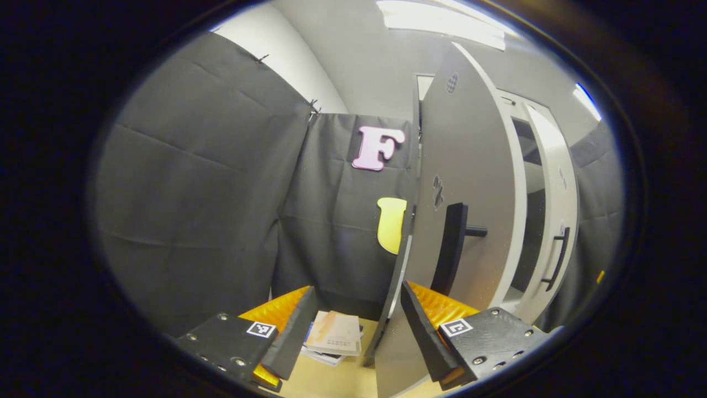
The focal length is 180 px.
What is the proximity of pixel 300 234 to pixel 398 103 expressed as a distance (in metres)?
2.390

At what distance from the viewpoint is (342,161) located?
100.9 centimetres

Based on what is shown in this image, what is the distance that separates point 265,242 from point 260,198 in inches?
10.26

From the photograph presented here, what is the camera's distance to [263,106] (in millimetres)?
735

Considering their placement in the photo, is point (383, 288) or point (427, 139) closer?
point (427, 139)

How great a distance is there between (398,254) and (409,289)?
0.788ft

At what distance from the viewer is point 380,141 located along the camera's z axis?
3.323 ft

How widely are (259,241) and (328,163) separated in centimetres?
62.8

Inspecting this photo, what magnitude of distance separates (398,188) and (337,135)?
0.550 m

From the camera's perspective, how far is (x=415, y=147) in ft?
1.252

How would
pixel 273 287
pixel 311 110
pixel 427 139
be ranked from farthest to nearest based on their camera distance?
pixel 311 110 → pixel 273 287 → pixel 427 139

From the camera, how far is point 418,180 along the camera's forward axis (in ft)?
1.219

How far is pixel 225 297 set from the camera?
22.00 inches

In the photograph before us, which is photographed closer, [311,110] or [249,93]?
[249,93]

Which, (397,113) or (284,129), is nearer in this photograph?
(284,129)

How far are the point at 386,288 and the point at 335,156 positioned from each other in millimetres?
875

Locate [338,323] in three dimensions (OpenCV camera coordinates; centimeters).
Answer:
(-6.0, 56.9, 56.7)

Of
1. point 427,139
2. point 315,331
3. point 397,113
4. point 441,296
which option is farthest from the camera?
point 397,113

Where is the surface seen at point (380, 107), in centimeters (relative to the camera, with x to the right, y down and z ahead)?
(42.6, -166.8, 235.1)

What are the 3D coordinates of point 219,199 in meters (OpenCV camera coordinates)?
(-0.574, -0.012, 0.596)

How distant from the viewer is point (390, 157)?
38.50 inches

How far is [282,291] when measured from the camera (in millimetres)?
844

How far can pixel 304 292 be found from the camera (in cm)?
12.5
